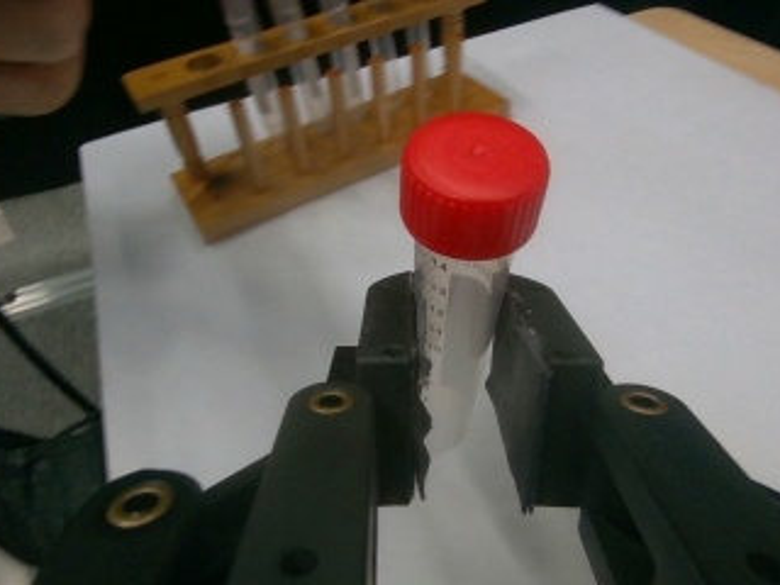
- Who's closer to the camera, the wooden rack near [244, 186] or the red screw cap near [474, 164]? Return JSON.
- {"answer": "red screw cap"}
- For my lab report, what is the width of the red screw cap near [474, 164], in centimeters? Return JSON.
- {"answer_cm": 1.6}
